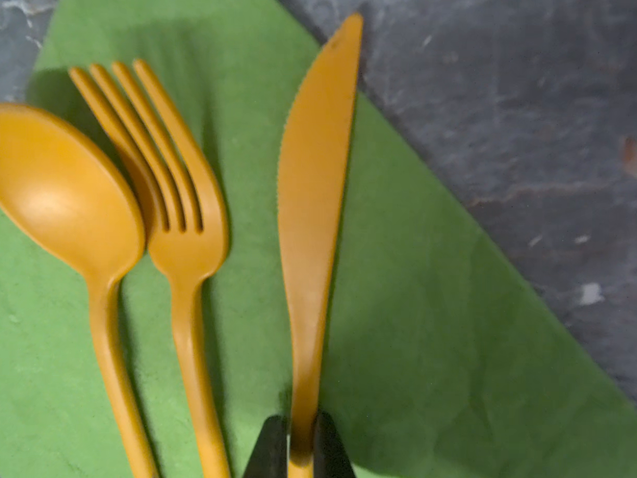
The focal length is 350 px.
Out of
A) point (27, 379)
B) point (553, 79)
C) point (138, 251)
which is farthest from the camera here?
point (27, 379)

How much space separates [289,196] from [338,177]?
11 millimetres

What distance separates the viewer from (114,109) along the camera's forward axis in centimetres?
7.1

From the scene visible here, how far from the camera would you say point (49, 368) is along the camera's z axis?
116 mm

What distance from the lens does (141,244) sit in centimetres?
8.5

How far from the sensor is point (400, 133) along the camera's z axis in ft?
0.234

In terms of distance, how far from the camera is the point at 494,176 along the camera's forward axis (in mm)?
70

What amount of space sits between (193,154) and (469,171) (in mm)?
56

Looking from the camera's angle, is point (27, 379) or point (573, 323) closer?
point (573, 323)

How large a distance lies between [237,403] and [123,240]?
5.3cm

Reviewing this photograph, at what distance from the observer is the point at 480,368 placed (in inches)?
3.12

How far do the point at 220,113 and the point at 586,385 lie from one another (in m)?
0.091

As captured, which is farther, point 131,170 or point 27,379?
point 27,379

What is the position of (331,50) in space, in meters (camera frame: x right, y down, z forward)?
(0.002, -0.033, 0.066)

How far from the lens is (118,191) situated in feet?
0.247

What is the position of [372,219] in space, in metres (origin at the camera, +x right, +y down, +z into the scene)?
(0.011, -0.004, 0.075)

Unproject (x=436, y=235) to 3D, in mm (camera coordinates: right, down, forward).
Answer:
(24, -1, 73)

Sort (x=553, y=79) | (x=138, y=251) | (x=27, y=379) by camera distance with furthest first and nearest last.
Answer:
(x=27, y=379) > (x=138, y=251) > (x=553, y=79)

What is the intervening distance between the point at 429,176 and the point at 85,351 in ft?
0.374

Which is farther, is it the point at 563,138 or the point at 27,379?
the point at 27,379

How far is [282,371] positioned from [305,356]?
1.3cm

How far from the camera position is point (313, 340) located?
83 mm

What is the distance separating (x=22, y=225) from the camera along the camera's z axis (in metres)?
0.087
